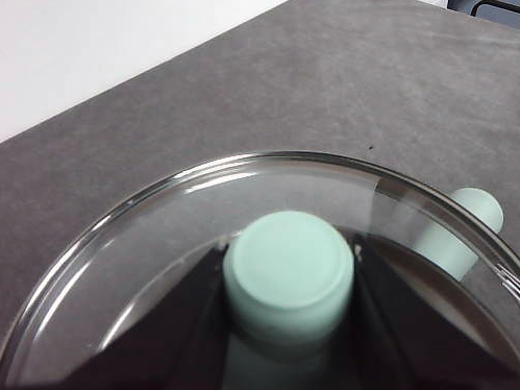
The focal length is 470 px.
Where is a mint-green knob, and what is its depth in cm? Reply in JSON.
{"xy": [289, 262], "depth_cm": 10.6}
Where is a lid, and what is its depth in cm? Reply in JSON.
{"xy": [127, 260], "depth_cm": 16.5}
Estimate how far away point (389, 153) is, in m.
0.476
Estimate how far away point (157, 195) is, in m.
0.178
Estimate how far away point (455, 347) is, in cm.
7.3
